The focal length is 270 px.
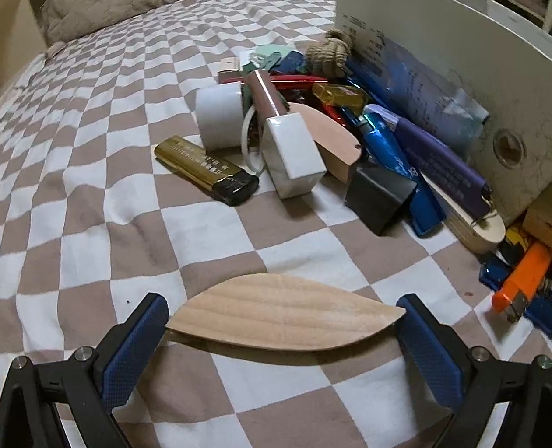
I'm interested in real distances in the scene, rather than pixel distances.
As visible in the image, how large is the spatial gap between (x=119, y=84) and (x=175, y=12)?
415 millimetres

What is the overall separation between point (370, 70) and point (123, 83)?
0.943 feet

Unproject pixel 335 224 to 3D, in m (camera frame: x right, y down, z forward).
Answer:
(0.032, 0.000, 0.142)

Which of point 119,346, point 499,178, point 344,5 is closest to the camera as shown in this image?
point 119,346

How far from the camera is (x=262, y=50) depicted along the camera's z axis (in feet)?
0.873

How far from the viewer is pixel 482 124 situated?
0.118 metres

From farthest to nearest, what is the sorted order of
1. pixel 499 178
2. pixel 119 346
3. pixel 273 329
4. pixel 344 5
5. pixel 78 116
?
1. pixel 78 116
2. pixel 344 5
3. pixel 499 178
4. pixel 273 329
5. pixel 119 346

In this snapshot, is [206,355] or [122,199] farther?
[122,199]

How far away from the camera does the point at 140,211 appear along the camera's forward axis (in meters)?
0.142

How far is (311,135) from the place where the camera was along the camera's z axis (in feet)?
0.453

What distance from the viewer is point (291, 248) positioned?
0.438 feet

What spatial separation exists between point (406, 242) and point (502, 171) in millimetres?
89

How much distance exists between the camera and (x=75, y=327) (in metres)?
0.102

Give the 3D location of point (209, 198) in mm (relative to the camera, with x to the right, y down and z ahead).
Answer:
(-39, -15, 151)

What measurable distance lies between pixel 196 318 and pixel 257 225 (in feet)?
0.195

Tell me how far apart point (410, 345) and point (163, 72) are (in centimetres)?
35.1

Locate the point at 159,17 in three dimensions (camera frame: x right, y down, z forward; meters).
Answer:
(-0.284, -0.498, 0.463)

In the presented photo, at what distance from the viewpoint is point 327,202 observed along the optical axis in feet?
0.501

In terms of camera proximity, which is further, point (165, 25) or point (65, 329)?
point (165, 25)

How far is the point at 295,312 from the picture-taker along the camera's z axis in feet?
0.327

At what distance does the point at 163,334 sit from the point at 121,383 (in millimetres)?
38

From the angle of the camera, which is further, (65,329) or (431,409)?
(65,329)

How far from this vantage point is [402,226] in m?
0.140
